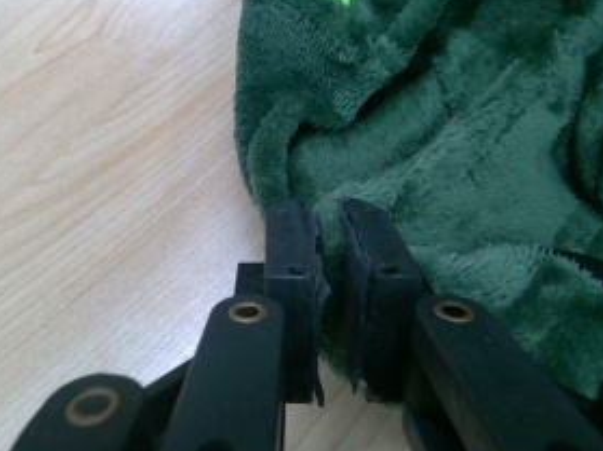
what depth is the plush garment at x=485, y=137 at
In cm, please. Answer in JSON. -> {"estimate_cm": 11.2}
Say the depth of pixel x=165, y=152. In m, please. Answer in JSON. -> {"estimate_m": 0.175}
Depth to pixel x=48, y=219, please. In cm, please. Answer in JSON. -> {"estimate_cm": 16.3}
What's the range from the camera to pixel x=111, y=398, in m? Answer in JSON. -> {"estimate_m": 0.058}
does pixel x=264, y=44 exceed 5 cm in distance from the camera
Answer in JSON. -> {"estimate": true}
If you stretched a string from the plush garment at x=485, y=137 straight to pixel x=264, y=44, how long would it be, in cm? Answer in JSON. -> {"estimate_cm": 5.7}
